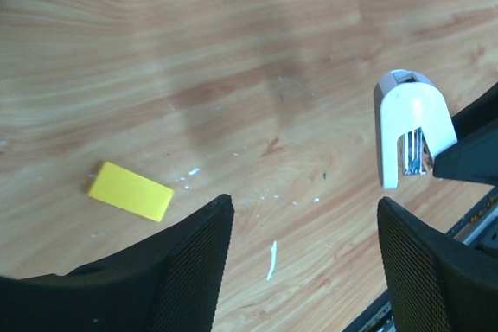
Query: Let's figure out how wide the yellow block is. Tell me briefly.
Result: My estimate is 0.024 meters.
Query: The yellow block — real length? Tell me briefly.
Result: close to 0.049 meters
